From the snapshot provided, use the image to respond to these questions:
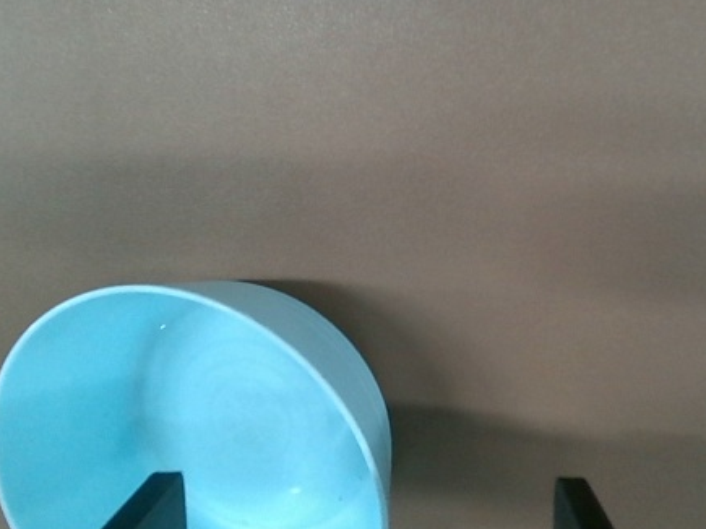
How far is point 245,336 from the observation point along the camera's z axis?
20.5 centimetres

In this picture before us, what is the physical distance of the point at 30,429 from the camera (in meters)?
0.197

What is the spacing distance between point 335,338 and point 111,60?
0.355ft

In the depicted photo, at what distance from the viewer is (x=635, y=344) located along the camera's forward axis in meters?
0.167

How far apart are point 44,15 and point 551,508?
0.216 m

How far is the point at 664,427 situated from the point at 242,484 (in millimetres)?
139

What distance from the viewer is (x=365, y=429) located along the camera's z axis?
0.155m

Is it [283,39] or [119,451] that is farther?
[119,451]

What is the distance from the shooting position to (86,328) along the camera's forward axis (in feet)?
0.621

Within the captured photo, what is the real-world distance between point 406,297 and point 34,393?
4.42 inches

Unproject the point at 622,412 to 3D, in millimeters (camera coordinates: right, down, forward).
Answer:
(77, 43, 173)

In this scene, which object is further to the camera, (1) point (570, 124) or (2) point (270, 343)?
(2) point (270, 343)

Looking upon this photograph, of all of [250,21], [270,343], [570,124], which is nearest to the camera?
[570,124]

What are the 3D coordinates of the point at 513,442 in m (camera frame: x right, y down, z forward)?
(0.049, 0.054, 0.186)

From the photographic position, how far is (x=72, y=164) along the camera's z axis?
0.691ft

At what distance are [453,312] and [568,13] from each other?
8.6 centimetres

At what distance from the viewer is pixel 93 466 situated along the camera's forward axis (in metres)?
0.215

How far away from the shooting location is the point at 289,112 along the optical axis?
0.600 ft

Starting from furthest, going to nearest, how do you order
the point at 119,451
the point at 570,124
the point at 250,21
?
the point at 119,451
the point at 250,21
the point at 570,124

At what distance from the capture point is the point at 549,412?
0.180m

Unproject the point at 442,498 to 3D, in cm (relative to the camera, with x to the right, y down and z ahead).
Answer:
(2.9, 7.5, 19.8)

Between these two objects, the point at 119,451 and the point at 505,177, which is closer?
the point at 505,177

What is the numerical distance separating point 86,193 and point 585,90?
0.157 meters
